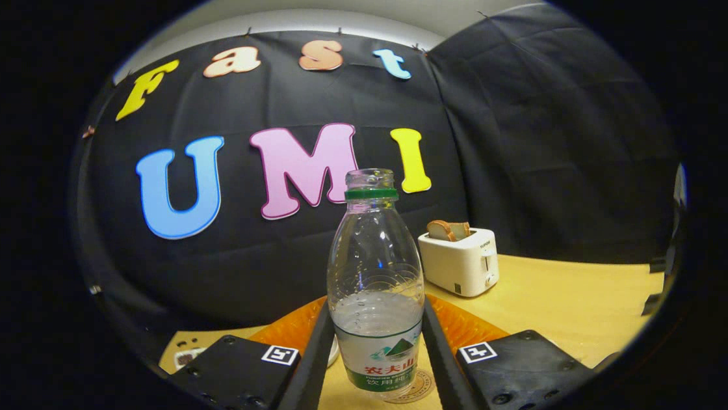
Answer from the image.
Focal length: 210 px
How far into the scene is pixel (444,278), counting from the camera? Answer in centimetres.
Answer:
47.5 centimetres
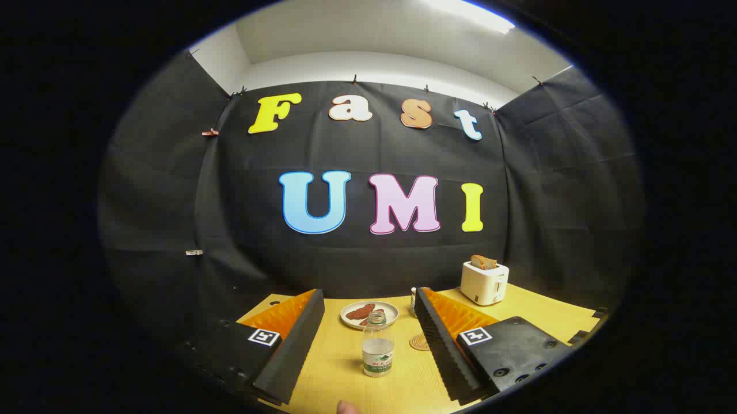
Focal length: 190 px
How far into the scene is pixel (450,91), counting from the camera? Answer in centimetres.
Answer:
107.1 centimetres
